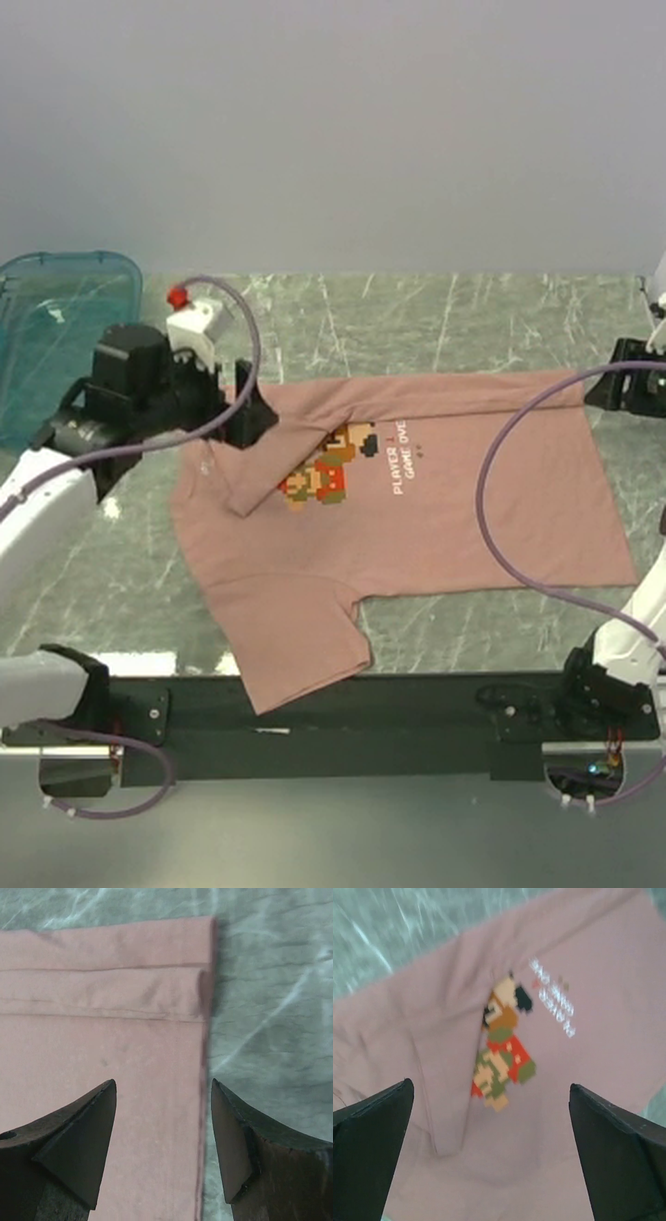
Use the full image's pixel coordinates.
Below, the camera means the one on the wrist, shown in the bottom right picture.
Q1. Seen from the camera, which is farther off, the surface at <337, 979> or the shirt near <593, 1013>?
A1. shirt near <593, 1013>

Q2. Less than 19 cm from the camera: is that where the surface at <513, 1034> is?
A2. no

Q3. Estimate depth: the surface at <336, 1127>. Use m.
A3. 0.084

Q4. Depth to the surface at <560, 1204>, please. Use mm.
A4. 346

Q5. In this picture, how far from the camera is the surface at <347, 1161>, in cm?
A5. 8.7

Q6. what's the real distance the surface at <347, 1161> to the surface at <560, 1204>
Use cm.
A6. 33.0

